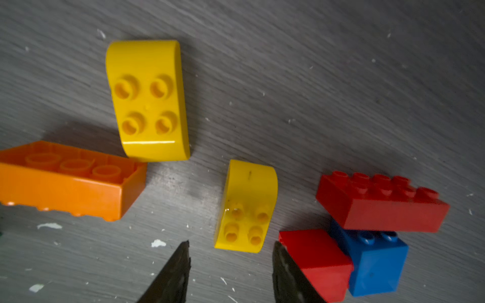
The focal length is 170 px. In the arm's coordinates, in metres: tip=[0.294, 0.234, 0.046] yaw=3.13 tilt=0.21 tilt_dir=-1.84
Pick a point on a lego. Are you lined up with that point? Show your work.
Lego: at (246, 207)
Spot straight below the gripper: (234, 232)
Error right in the picture ≈ 0.008 m
Error up in the picture ≈ 0.016 m
Picture right, in the arm's axes = (cos(yaw), sin(yaw)) = (cos(3.13), sin(3.13)) = (-1.000, 0.012)
Picture up, in the arm's axes = (-sin(yaw), cos(yaw)) = (-0.012, -1.000)
Move = error right * picture right + error up * picture up = 0.008 * (-1.000, 0.012) + 0.016 * (-0.012, -1.000) = (-0.008, -0.016) m
Goal = tip + move = (0.294, 0.234) + (-0.008, -0.016) = (0.286, 0.218) m
Length of the move = sqrt((-0.008)^2 + (-0.016)^2) = 0.018 m
Lined up (within 0.02 m)? 0.018 < 0.02, so yes
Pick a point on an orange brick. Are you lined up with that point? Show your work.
Orange brick: at (59, 181)
Spot straight below the gripper: (234, 232)
Error right in the picture ≈ -0.084 m
Error up in the picture ≈ 0.040 m
Picture right, in the arm's axes = (cos(yaw), sin(yaw)) = (cos(3.13), sin(3.13)) = (-1.000, 0.012)
Picture up, in the arm's axes = (-sin(yaw), cos(yaw)) = (-0.012, -1.000)
Move = error right * picture right + error up * picture up = -0.084 * (-1.000, 0.012) + 0.040 * (-0.012, -1.000) = (0.084, -0.041) m
Goal = tip + move = (0.294, 0.234) + (0.084, -0.041) = (0.378, 0.193) m
Length of the move = sqrt(0.084^2 + (-0.041)^2) = 0.093 m
Lined up (within 0.02 m)? 0.093 >= 0.02, so no
